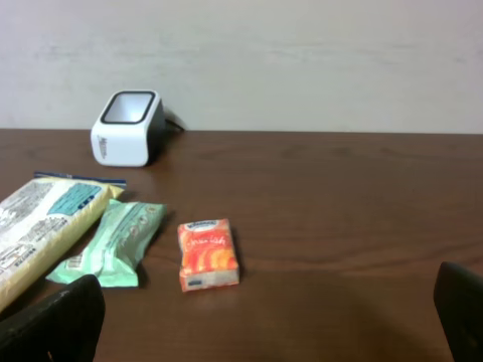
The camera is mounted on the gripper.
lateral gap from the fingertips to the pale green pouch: Left by 0.133m
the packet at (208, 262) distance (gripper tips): 0.204m
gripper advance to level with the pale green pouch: 0.165m
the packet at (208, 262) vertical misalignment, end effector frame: Down by 0.117m
